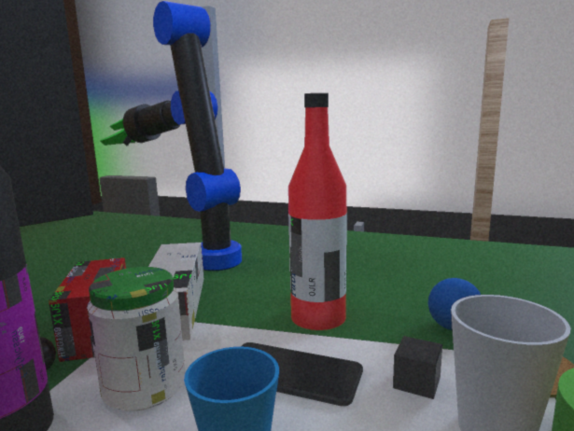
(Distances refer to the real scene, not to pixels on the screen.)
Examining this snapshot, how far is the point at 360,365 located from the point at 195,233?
64.6 cm

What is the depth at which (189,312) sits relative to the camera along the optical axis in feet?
1.811

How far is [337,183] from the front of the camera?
20.87 inches

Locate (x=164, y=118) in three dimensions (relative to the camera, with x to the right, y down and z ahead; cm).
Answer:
(-27.0, -21.3, 94.6)

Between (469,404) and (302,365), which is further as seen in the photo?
(302,365)

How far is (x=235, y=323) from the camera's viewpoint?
23.19 inches

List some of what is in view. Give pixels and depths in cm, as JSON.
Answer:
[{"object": "jar", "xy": [136, 337], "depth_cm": 39.5}, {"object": "bottle", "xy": [317, 226], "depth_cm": 53.1}, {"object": "cup", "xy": [231, 383], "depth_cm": 38.5}]

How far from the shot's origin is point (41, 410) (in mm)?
386

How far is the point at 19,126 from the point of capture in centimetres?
66.2

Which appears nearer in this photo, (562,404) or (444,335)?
(562,404)

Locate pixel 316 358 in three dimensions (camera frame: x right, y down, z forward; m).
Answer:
(0.034, 0.162, 0.484)

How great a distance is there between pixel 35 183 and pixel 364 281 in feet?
1.835

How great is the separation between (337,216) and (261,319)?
184 millimetres

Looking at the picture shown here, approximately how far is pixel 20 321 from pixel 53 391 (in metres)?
0.134

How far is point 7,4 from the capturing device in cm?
62.7

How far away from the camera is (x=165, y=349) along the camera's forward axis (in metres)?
0.415

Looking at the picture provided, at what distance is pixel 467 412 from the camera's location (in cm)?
36.5

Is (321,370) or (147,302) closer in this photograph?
(147,302)
